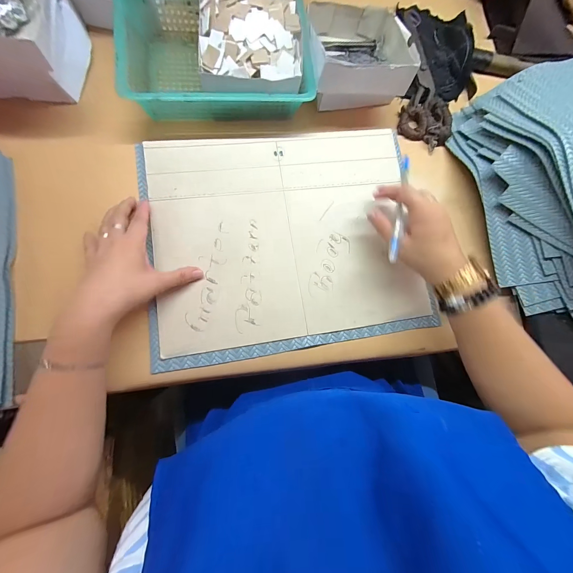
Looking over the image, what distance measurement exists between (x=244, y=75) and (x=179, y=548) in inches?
17.91

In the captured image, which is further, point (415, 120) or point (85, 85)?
point (415, 120)

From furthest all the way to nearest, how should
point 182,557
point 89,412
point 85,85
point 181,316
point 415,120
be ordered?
point 415,120 > point 85,85 > point 181,316 > point 89,412 > point 182,557

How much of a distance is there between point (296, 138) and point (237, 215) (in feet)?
0.499

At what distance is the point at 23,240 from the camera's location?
1.076ft

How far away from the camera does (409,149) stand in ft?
1.384

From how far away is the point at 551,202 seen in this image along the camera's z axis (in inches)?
14.06

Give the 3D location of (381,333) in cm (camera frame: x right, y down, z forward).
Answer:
(13.1, 6.5, 36.8)

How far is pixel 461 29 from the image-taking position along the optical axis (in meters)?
0.439

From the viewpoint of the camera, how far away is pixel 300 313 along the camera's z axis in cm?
35.6

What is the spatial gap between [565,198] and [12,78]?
2.329 ft

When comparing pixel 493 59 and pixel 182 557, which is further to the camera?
pixel 493 59

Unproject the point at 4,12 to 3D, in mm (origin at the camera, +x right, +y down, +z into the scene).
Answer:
(-291, -283, 276)

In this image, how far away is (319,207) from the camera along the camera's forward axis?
0.387 meters

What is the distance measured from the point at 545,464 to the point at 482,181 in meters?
0.356

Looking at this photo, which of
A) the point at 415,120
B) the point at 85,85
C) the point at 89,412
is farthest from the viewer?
the point at 415,120

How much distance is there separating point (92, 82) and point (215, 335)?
0.395 meters

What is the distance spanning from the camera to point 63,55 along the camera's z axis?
0.345m

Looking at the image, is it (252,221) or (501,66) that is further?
(501,66)

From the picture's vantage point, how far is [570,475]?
18.1 cm

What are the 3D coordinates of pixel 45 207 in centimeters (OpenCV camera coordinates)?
(-29.9, -9.8, 33.2)

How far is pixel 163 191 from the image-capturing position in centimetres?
36.0

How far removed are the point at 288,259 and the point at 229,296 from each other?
95mm
